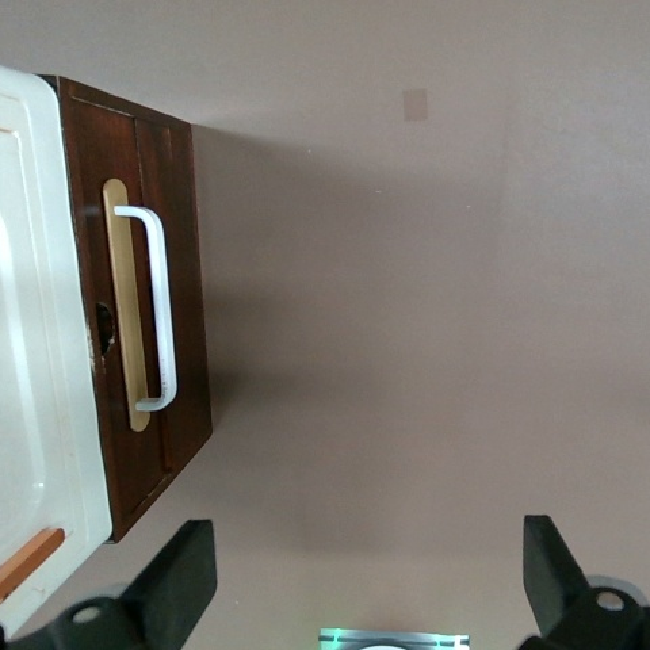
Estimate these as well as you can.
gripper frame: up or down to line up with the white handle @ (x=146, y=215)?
Up

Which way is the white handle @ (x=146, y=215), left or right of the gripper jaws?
Left

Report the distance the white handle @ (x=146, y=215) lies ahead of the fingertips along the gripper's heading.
26.4 centimeters

